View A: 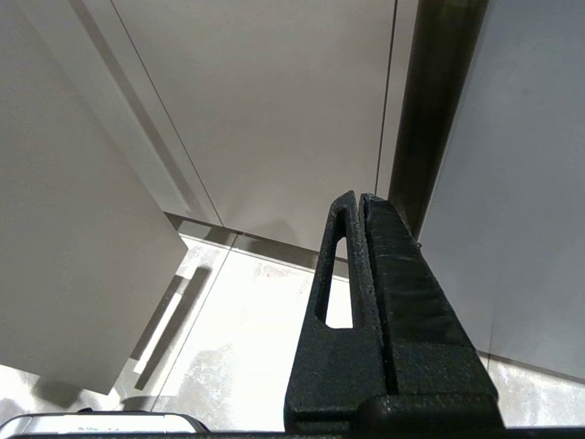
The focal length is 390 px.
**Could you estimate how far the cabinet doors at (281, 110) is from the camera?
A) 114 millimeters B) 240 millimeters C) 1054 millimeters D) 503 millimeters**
D

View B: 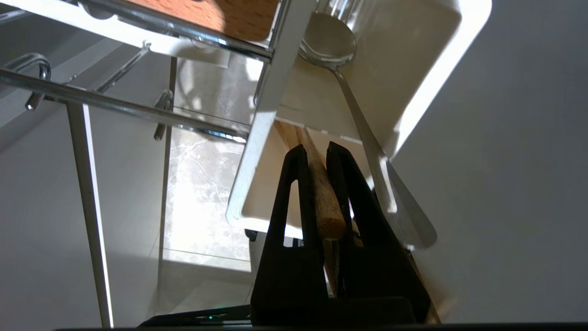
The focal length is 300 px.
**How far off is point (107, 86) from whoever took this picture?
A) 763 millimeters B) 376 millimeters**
B

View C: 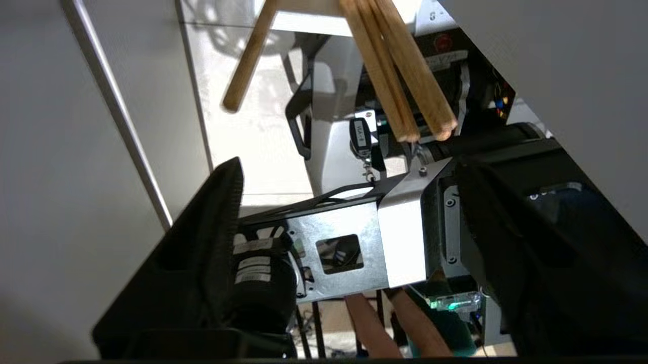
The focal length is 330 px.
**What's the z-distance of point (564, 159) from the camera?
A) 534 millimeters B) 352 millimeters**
B

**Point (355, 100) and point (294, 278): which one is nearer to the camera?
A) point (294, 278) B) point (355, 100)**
A

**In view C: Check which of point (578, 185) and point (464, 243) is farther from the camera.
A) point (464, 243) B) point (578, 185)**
A

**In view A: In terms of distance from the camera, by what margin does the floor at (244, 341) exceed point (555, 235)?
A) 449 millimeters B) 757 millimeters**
A

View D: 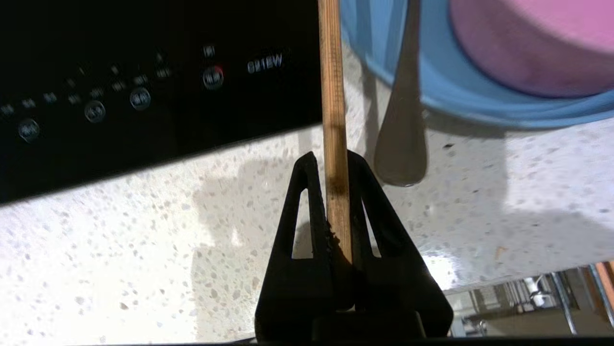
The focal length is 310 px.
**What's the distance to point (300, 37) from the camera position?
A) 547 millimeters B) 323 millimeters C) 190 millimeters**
C

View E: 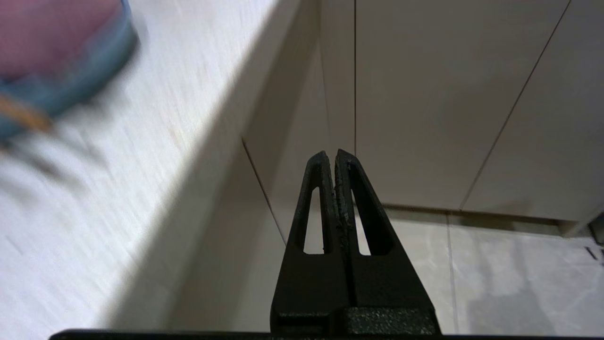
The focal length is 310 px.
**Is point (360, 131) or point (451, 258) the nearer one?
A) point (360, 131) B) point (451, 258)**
A

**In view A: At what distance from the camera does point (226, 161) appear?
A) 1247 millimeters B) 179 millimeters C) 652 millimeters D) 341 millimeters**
C

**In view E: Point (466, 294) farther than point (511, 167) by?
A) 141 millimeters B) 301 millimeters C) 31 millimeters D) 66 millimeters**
A

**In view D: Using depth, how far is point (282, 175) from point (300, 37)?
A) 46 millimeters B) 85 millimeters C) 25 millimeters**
B

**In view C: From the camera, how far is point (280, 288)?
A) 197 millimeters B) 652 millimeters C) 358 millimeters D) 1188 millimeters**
C

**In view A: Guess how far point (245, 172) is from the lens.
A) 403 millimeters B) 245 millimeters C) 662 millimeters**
C

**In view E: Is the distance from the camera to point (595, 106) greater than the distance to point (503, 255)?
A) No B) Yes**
A

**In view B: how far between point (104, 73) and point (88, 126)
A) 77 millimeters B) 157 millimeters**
A

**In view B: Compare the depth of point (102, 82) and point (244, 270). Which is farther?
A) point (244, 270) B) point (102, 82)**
A

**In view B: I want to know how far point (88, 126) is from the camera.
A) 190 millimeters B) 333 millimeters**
B

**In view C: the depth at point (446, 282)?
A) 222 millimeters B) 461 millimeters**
B

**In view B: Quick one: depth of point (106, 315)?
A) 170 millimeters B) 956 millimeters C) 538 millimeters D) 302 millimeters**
C

